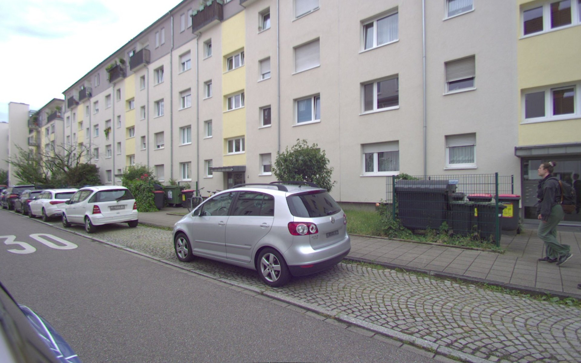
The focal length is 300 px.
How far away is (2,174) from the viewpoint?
63.9 metres

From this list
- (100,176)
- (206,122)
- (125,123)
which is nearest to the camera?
(206,122)

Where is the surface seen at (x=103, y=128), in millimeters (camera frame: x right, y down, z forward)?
(-21012, -5799, 34669)

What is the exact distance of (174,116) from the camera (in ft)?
79.5

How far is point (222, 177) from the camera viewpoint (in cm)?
2013

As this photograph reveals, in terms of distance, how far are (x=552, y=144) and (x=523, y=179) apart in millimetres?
1273

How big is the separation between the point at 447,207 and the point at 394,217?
122cm

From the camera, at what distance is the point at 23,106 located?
181 feet

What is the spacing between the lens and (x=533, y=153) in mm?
8848

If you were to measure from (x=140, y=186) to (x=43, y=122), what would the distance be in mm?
53454

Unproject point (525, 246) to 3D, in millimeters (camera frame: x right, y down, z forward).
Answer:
(5198, 1392, 6546)

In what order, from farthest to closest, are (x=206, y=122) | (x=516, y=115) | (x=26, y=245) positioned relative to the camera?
(x=206, y=122) → (x=516, y=115) → (x=26, y=245)

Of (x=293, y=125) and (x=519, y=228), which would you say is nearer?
(x=519, y=228)

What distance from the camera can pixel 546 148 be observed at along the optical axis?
8633 millimetres

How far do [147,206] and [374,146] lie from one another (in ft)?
39.4

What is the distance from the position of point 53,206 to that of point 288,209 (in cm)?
1385

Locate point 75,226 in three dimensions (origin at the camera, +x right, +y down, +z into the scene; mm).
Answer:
(-8127, 1717, 11653)

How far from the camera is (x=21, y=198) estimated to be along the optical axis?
1841 centimetres

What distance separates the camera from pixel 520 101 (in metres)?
9.86

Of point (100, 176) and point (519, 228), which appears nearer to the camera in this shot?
point (519, 228)

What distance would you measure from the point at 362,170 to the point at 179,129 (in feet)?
52.8

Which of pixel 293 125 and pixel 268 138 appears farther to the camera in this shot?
pixel 268 138

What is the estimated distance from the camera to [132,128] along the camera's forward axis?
2992cm
